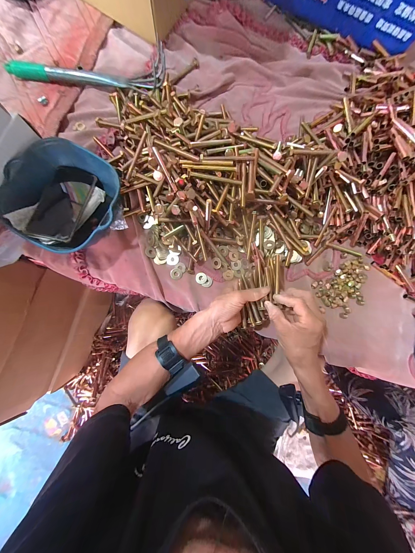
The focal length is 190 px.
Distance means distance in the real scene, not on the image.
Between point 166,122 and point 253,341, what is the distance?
2.430 ft

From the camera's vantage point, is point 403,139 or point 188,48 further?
point 188,48

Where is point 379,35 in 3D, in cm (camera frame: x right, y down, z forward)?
(43.6, -61.2, 48.9)

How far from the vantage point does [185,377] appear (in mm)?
325

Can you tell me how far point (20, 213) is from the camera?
0.342m

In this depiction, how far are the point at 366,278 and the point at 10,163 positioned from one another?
2.442 ft

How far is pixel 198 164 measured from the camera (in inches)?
13.93

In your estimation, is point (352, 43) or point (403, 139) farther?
point (352, 43)

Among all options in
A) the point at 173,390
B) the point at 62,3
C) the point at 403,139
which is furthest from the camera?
the point at 62,3

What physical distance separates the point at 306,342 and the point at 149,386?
277 mm

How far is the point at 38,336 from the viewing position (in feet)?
1.535

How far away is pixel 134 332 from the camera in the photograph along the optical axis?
382 millimetres

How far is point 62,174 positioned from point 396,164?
0.694m

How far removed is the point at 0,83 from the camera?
16.65 inches

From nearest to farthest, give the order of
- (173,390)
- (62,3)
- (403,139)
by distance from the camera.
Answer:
(173,390), (403,139), (62,3)

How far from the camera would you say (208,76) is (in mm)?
482

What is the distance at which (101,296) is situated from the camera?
2.431ft

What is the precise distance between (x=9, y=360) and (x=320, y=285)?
0.695 meters

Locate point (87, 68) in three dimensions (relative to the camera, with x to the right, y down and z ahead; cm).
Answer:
(-28.8, -49.7, 46.1)

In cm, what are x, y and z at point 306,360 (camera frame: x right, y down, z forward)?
(16.5, 14.1, 32.2)

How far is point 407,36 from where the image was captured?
0.476 m

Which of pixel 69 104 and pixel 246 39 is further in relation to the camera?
pixel 246 39

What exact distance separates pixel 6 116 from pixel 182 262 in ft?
1.232
